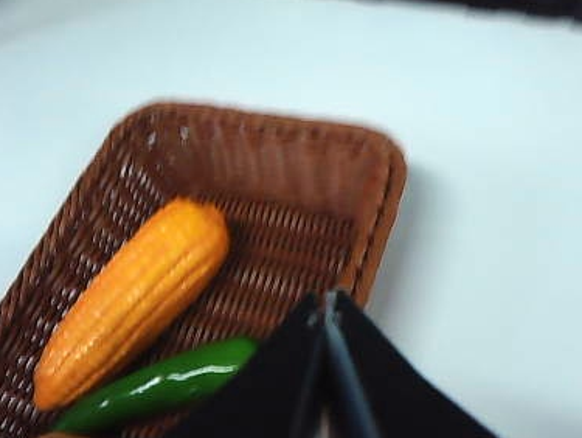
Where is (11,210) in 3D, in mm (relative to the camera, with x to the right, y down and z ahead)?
(-204, -7, 527)

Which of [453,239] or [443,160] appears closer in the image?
[453,239]

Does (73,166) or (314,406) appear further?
(73,166)

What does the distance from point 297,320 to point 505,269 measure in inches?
12.71

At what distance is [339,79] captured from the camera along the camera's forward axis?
0.533 meters

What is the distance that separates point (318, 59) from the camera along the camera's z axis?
21.67 inches

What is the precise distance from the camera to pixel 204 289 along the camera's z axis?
42.8cm

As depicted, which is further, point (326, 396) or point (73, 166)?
point (73, 166)

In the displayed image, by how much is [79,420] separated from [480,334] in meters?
0.217

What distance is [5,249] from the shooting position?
50.6 centimetres

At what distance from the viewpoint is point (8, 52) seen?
0.644 metres

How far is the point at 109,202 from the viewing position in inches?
17.52

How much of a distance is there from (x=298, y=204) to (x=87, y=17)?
32.9 centimetres

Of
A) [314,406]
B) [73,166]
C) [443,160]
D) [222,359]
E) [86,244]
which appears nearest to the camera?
[314,406]

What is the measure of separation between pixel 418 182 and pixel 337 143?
7.9 centimetres

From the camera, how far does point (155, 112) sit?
457mm

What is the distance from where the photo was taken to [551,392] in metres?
0.367

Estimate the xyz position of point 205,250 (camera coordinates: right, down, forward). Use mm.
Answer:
(-48, 18, 399)

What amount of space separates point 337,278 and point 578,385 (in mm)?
142

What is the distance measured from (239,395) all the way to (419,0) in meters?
0.522

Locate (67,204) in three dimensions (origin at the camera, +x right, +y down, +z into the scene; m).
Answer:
(-0.134, -0.009, 0.428)

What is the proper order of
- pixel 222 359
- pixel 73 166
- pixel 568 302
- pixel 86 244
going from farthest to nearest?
pixel 73 166
pixel 86 244
pixel 568 302
pixel 222 359

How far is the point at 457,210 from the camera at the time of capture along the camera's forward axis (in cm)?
44.2
